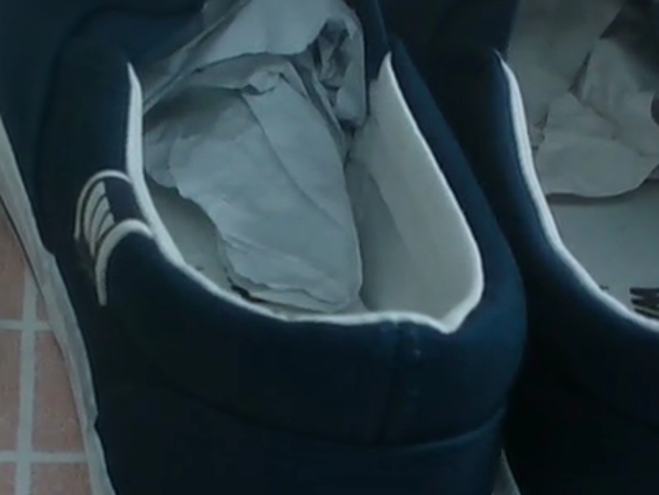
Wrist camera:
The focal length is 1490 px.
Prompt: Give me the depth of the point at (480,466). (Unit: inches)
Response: 9.4 inches

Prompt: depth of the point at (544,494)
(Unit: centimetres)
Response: 25.8 centimetres

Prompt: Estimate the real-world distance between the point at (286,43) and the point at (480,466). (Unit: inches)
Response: 4.5 inches

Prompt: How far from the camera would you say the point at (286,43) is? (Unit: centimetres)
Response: 31.7 centimetres

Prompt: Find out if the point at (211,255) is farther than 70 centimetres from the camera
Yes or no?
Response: no

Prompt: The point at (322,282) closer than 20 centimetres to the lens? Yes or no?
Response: no

